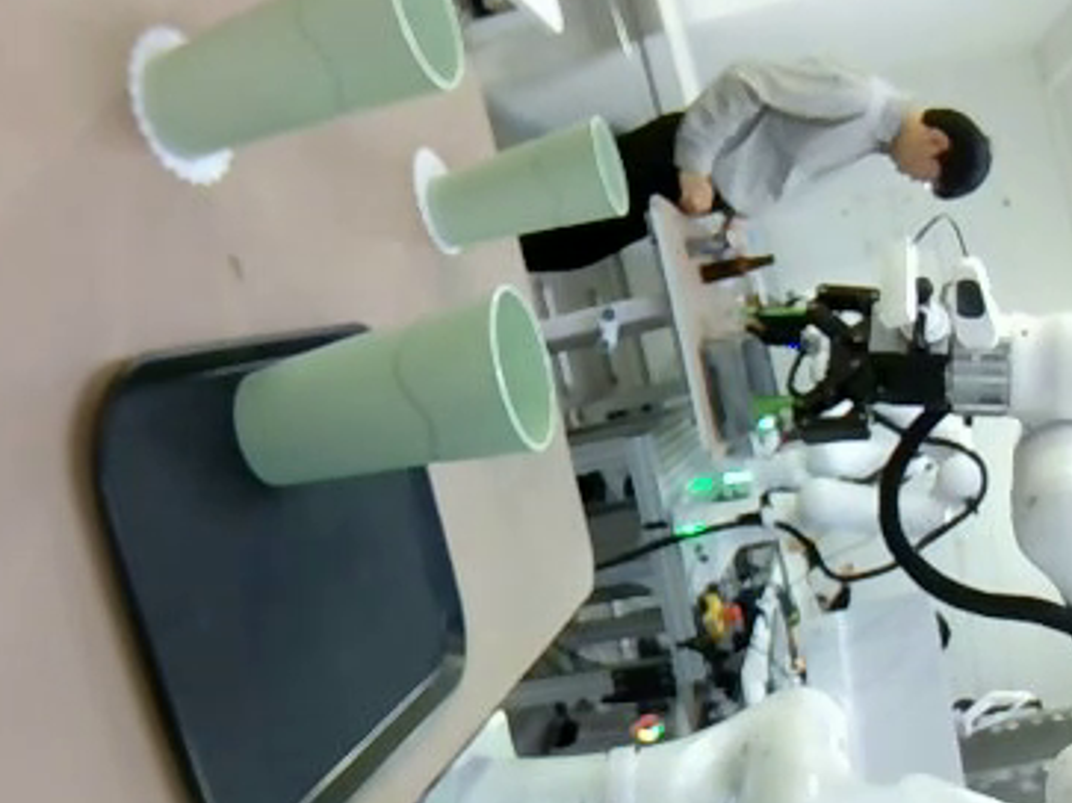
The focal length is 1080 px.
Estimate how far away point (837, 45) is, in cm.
399.1
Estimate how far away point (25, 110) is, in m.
0.428
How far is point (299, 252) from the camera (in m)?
0.666
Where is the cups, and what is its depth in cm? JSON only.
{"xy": [403, 388], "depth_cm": 52.2}
